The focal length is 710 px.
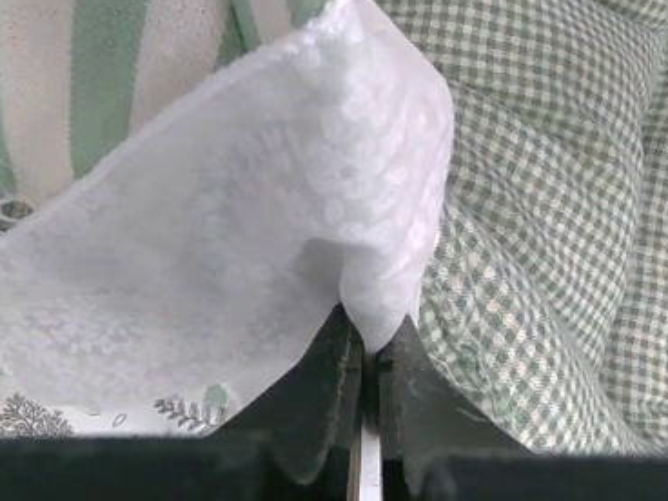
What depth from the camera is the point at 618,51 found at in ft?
0.954

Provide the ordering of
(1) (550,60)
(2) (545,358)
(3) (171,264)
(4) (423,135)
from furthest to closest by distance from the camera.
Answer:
(1) (550,60) > (2) (545,358) > (3) (171,264) > (4) (423,135)

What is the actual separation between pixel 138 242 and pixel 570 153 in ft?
0.614

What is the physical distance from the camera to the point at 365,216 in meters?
0.110

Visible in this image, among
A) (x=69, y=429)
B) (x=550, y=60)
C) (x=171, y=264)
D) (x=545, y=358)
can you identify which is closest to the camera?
(x=171, y=264)

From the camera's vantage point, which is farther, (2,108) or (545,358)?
(545,358)

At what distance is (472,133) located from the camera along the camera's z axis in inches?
9.82

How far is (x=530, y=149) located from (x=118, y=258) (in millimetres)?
170

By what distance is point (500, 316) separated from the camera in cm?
20.5

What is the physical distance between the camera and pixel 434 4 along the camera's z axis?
0.849 feet

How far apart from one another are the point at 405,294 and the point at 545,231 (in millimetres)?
149

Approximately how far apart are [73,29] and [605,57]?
23.4 cm

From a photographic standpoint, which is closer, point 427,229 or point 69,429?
point 427,229

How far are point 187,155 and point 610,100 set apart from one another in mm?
219

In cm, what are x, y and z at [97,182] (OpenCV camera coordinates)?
(-3.8, -1.1, 11.8)

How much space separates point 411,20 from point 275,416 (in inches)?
7.96

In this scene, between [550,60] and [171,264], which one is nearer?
[171,264]

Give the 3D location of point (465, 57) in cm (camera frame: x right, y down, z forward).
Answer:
(4.9, -7.2, 25.7)

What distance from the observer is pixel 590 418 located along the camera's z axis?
0.225 meters

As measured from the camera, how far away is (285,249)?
0.399 feet

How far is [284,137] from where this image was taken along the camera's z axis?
0.103 m

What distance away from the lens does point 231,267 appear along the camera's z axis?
0.131 m

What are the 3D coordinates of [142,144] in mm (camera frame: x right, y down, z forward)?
(-29, -16, 110)
